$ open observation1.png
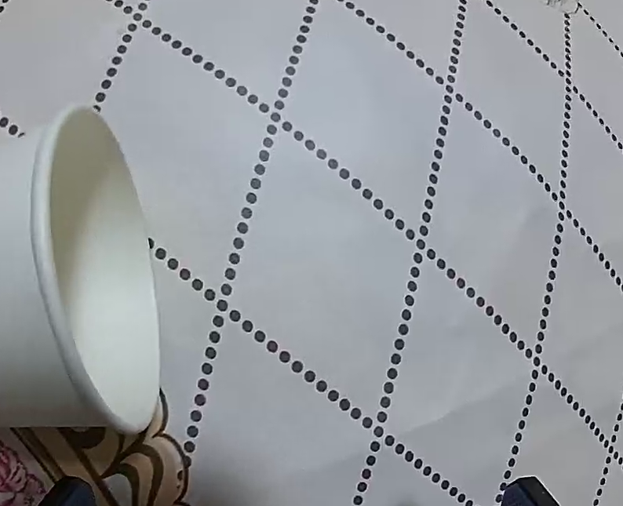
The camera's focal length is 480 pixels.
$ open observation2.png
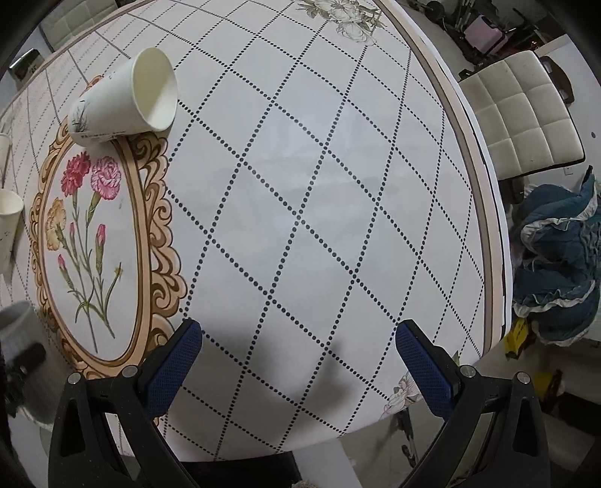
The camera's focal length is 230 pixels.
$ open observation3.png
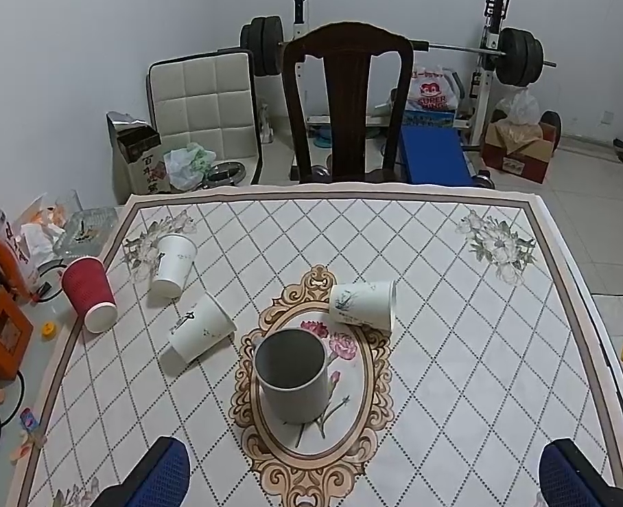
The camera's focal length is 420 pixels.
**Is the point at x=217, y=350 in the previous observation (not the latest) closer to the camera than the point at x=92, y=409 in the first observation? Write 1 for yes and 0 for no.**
0

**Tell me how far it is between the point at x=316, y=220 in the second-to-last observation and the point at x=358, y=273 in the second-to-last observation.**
about 52 millimetres

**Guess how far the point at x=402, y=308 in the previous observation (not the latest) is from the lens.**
about 184 millimetres

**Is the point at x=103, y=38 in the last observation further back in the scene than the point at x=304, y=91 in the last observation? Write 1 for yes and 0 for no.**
0

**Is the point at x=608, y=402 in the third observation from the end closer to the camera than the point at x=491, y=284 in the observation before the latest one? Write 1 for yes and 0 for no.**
1

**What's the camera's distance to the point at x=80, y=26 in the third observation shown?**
about 938 millimetres

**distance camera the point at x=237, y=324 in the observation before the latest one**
about 162 millimetres

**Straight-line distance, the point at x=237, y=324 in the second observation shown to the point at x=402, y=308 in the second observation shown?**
about 137 millimetres

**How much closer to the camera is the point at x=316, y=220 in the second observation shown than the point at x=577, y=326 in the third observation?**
392 millimetres

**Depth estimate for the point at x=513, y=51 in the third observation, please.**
about 1741 millimetres

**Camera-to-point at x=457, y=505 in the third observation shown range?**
about 395 millimetres

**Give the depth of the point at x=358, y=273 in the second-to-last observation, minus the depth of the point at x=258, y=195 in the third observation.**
-670 millimetres

